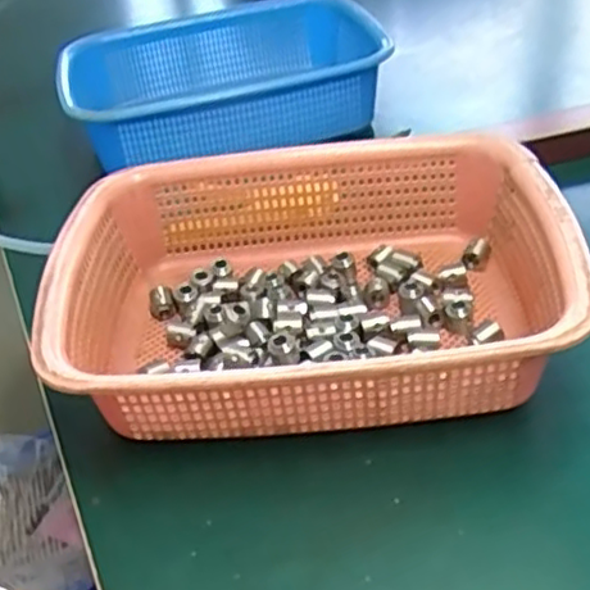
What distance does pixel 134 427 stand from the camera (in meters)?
0.431

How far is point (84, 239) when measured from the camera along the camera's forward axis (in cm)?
51.0

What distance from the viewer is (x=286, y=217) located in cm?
57.2

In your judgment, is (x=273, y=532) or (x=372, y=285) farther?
(x=372, y=285)

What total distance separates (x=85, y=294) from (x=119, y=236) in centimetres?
7.4

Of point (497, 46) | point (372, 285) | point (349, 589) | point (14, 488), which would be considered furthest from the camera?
point (14, 488)

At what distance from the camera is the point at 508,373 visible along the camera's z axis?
1.339 ft

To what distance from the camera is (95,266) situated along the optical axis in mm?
515

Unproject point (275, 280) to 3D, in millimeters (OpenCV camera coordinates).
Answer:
(-14, -10, 544)

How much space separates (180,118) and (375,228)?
0.209m

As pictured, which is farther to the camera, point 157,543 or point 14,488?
point 14,488

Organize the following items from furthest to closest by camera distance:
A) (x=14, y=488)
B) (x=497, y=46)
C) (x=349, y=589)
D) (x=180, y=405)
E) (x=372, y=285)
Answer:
1. (x=14, y=488)
2. (x=497, y=46)
3. (x=372, y=285)
4. (x=180, y=405)
5. (x=349, y=589)

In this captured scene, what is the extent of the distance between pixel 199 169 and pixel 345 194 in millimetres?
103

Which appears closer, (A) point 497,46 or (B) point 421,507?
(B) point 421,507

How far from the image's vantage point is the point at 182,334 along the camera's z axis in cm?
51.3

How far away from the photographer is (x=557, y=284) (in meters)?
0.432

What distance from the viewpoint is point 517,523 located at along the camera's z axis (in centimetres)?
39.3

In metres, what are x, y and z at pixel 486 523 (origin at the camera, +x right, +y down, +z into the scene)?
(0.095, 0.113, 0.394)

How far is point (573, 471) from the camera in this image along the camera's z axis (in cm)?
40.9

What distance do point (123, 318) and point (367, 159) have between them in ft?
0.643

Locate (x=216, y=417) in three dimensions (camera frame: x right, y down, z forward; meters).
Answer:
(-0.042, 0.065, 0.423)

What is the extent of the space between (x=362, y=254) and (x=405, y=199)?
0.160 ft

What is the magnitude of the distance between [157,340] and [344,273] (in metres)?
0.132
